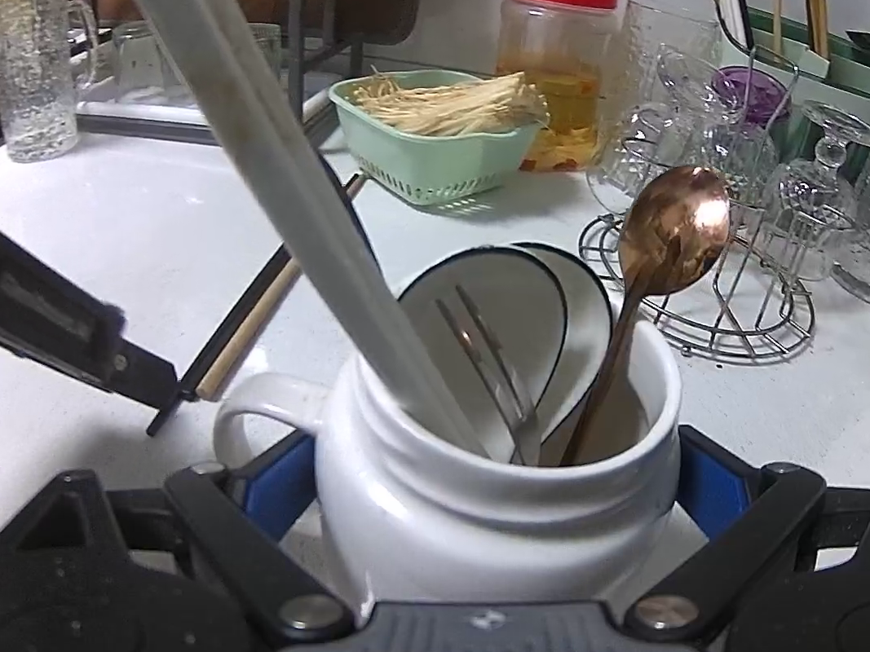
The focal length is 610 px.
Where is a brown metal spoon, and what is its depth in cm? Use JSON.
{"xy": [673, 239], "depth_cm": 11.4}
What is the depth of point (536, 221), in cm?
42.9
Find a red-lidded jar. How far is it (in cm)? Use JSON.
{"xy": [555, 15], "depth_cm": 44.4}
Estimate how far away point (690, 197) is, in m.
0.113
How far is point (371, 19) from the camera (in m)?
0.476
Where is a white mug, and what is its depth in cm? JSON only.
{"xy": [424, 519], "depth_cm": 9.3}
